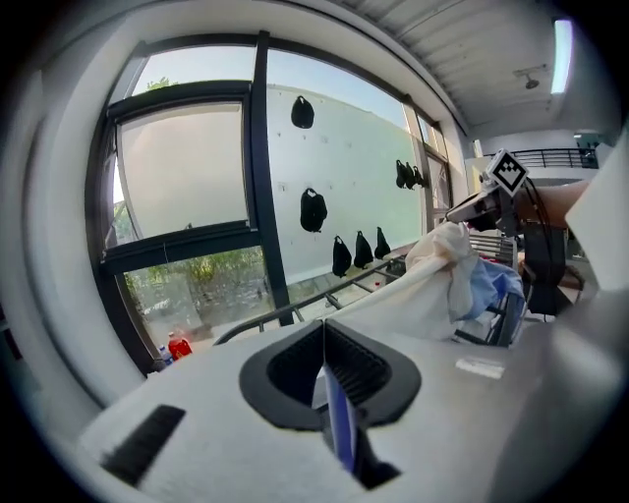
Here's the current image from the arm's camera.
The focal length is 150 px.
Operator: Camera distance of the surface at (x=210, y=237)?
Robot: 55.9 centimetres
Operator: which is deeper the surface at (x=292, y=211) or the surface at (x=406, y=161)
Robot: The surface at (x=406, y=161)
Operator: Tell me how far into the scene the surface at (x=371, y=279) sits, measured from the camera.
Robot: 108.1 centimetres
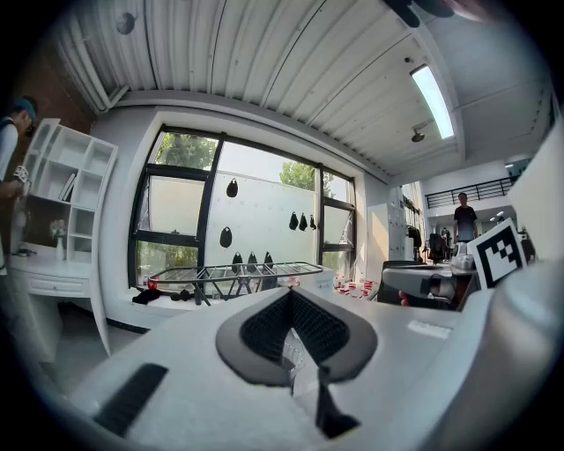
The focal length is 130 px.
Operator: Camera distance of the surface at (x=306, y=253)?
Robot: 204.8 centimetres
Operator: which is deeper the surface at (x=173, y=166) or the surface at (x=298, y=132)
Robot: The surface at (x=298, y=132)
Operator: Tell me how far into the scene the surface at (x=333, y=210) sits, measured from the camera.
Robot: 237.6 centimetres
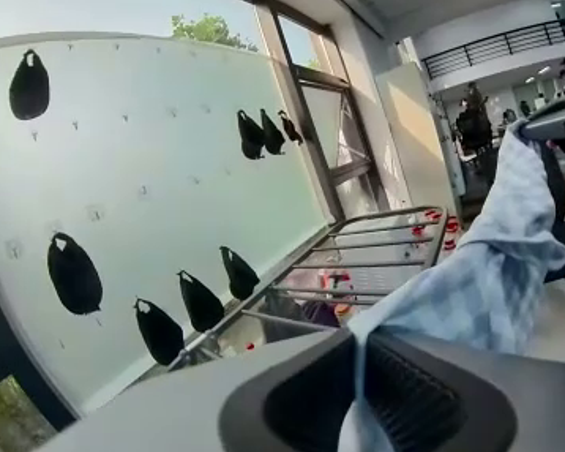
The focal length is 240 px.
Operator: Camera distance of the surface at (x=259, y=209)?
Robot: 126.7 centimetres
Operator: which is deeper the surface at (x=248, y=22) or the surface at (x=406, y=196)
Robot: The surface at (x=406, y=196)
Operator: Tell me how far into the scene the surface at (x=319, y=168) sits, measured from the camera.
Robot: 154.9 centimetres
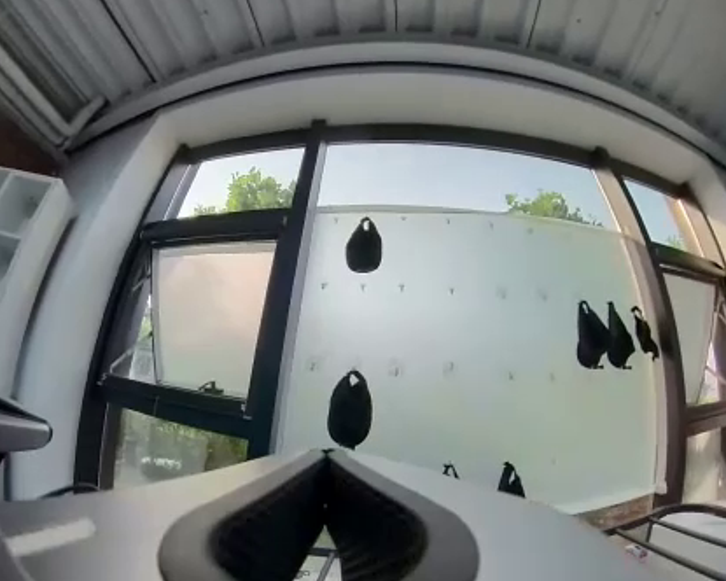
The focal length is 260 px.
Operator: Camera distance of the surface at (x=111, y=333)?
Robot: 90.7 centimetres
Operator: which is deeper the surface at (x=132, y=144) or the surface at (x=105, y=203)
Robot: The surface at (x=132, y=144)
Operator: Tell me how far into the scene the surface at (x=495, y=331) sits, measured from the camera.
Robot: 93.1 centimetres
